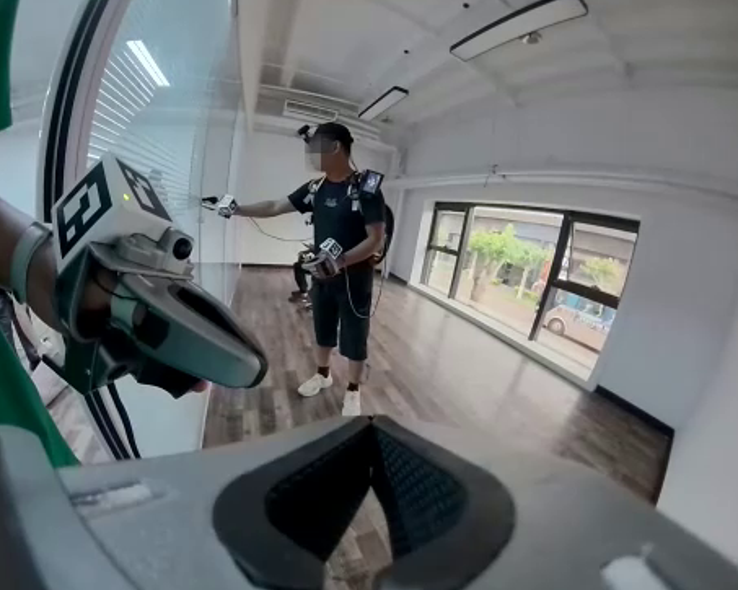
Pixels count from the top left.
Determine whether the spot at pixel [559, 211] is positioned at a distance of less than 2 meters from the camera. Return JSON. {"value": false}
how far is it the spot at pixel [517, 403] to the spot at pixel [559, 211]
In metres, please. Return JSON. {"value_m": 2.32}
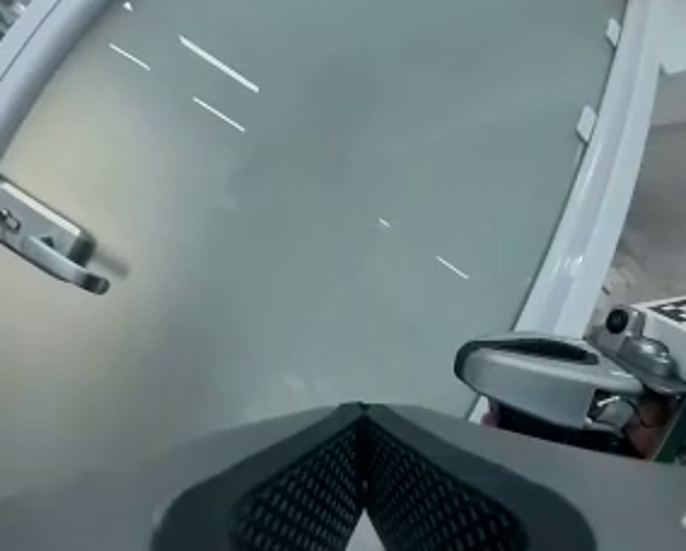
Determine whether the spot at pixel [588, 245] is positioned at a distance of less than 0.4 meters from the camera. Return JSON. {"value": false}
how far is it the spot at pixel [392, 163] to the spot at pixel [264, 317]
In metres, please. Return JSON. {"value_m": 0.31}
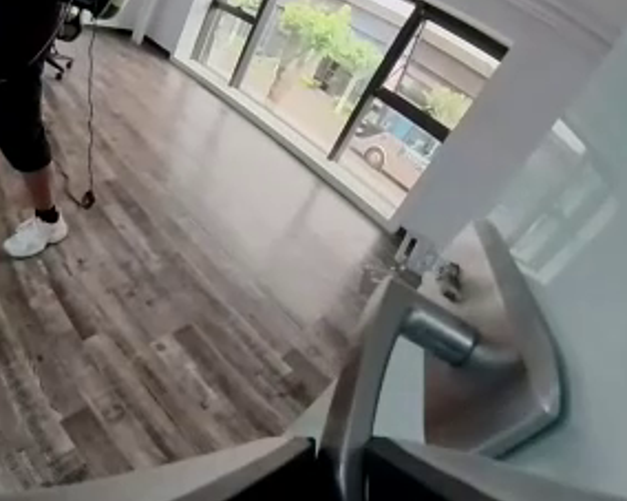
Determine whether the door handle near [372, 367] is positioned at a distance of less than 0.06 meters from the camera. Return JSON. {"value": false}
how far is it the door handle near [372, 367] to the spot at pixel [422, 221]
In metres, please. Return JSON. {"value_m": 2.69}
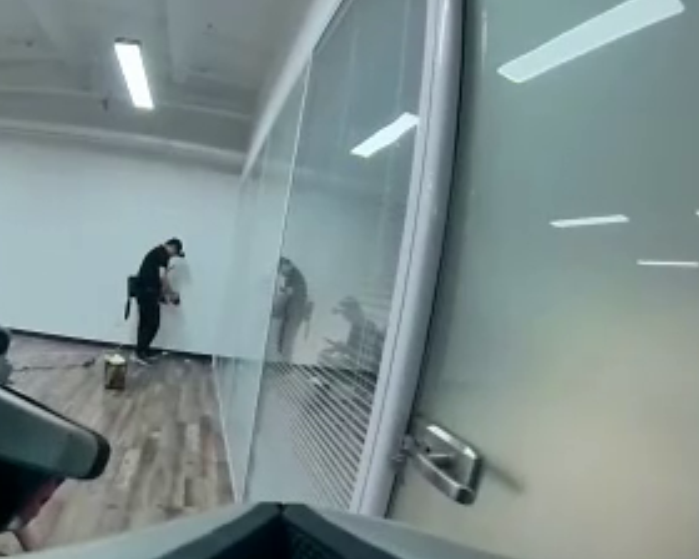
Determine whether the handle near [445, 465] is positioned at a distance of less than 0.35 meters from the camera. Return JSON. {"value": false}
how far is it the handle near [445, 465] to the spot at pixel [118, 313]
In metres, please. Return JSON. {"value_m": 4.76}
